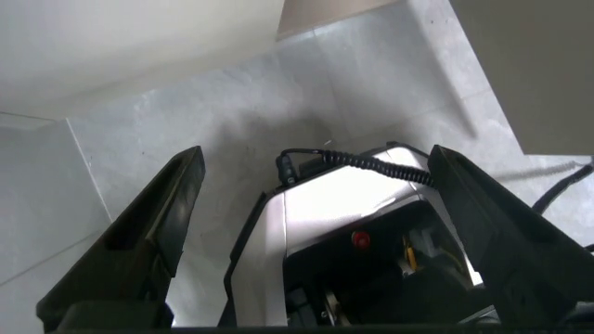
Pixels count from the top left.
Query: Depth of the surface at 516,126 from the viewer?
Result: 634 millimeters
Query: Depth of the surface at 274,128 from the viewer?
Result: 670 millimeters
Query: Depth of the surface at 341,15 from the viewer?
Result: 562 millimeters
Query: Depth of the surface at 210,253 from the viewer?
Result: 680 millimeters
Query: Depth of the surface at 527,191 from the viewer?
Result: 836 millimeters
